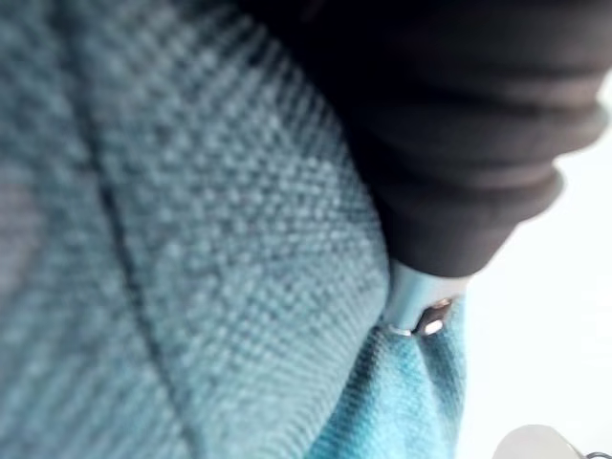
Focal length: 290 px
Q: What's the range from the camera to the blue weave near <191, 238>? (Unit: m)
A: 0.043 m
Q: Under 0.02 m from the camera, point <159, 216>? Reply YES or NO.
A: NO
